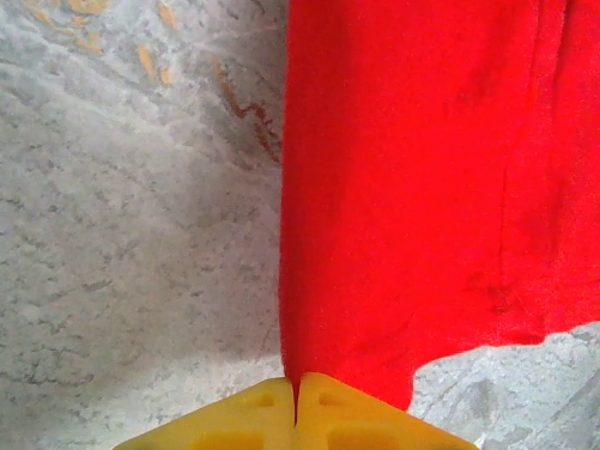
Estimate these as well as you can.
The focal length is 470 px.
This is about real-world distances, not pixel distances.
(1) I'd like to know the distance between pixel (567, 408) and pixel (224, 220). Round it.
Solution: Around 8 inches.
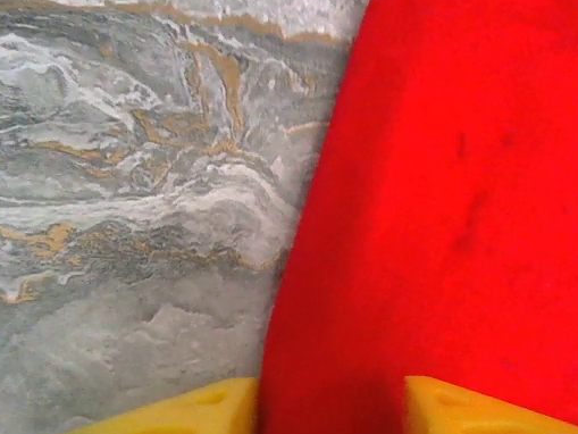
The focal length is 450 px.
(2) I'd like to know the distance between pixel (467, 215) and pixel (19, 213). Round it.
Solution: Around 4 inches.
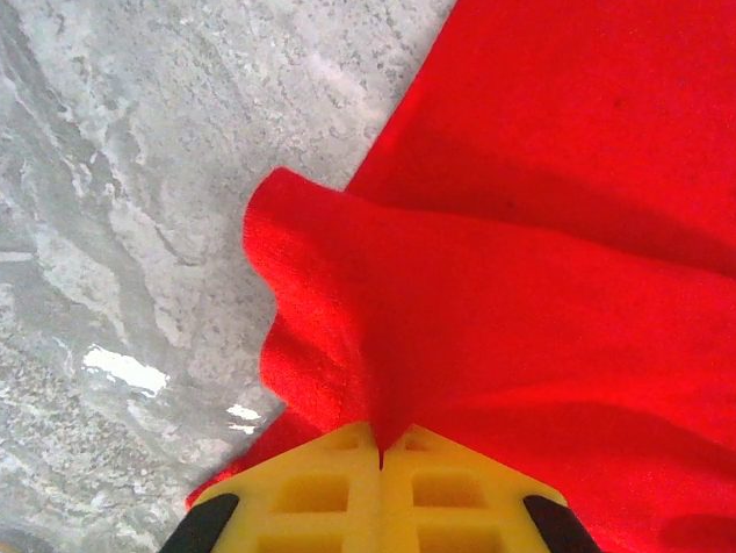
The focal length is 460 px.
(3) I'd like to know the distance between pixel (142, 100) and pixel (704, 359). Round it.
Solution: Around 7 inches.
